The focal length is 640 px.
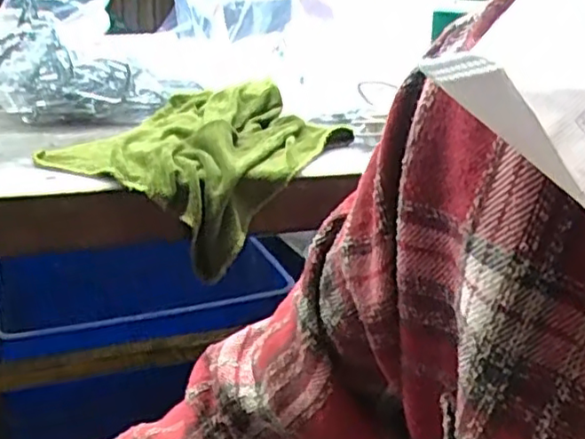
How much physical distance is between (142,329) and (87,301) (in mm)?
134

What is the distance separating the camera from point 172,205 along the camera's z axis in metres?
0.50

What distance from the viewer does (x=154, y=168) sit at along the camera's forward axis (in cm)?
50.4

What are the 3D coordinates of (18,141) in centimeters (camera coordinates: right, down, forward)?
(-25.8, -7.3, 60.6)

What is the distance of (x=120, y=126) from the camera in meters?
0.70

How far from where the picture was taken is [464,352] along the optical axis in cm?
24.6

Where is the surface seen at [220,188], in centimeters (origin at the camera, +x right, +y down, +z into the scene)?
(-5.6, -2.4, 50.4)

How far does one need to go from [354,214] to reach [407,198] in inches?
1.85

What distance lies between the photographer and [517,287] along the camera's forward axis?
228mm

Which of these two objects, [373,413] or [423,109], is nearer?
[423,109]

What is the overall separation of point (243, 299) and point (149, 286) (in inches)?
8.37

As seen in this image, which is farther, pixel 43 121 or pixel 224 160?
pixel 43 121

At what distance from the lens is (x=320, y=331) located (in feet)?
1.05

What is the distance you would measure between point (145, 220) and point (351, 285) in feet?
0.80

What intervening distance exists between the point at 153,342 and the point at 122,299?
0.12m

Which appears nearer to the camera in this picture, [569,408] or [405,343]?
[569,408]

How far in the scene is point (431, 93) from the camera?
10.00 inches

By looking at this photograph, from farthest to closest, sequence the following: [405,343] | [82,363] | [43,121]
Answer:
[82,363] > [43,121] > [405,343]

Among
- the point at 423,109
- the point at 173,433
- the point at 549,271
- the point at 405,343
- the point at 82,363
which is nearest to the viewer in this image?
the point at 549,271

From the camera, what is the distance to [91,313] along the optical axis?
1.22m

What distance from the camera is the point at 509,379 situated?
23.7cm

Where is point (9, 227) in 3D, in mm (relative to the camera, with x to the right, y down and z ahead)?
(-215, 6, 488)

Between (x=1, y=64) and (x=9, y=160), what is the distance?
0.20 meters
